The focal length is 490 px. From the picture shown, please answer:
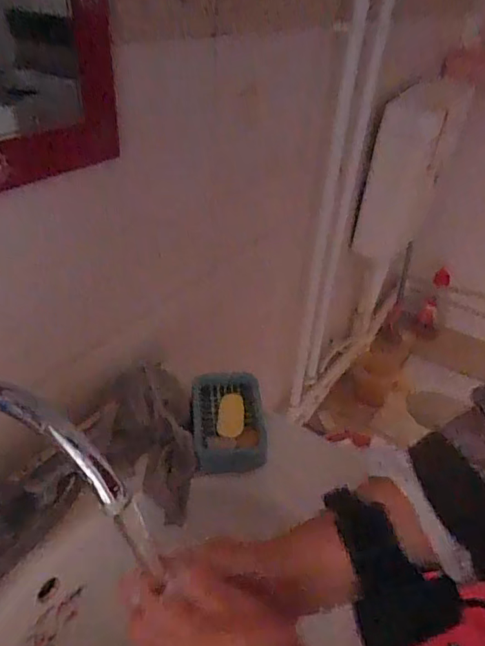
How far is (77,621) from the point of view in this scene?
1.626 feet

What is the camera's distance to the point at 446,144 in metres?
1.267

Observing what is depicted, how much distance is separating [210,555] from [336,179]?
87.8 centimetres

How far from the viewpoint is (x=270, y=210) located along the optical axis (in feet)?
3.077

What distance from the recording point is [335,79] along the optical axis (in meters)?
0.785

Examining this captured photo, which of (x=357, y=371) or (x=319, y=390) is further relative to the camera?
(x=357, y=371)

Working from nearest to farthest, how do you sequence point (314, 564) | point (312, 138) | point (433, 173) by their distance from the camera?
point (314, 564), point (312, 138), point (433, 173)

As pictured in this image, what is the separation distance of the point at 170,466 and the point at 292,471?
0.139 m

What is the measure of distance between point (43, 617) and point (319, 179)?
87.0cm

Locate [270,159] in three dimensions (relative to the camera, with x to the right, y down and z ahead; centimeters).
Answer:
(4.6, -26.6, 79.0)

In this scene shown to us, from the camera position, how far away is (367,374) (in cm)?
154.3

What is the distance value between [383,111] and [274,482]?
873mm

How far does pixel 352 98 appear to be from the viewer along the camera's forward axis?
0.902 meters

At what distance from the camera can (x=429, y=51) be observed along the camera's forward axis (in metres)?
1.138

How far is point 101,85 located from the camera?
1.216 ft

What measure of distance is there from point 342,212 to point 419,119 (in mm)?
271

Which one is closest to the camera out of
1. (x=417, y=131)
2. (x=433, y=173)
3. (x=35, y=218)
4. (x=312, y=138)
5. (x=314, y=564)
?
(x=314, y=564)

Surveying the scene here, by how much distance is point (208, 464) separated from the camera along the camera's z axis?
1.827 ft

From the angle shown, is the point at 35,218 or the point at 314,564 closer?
the point at 314,564

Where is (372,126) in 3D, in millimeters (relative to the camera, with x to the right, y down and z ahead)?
(282, -423, 1049)

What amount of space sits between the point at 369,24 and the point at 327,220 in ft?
1.398

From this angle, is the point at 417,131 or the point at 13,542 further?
the point at 417,131

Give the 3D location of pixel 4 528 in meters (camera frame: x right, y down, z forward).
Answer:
(-0.220, 0.189, 0.448)
